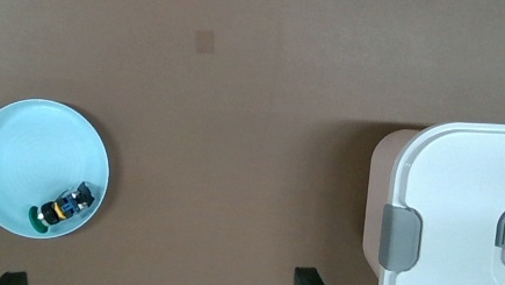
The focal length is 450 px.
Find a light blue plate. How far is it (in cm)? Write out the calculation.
Pixel: (35, 149)
Endpoints: (38, 100), (38, 237)
Size in pixels = 237 − 100 = 137 px
True size ≈ 18.1 cm
Depth = focal length × true size / size in pixels = 450 × 18.1 / 137 = 59.5 cm
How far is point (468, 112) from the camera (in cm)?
58.6
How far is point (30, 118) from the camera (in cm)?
59.6
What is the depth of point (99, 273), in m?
0.61
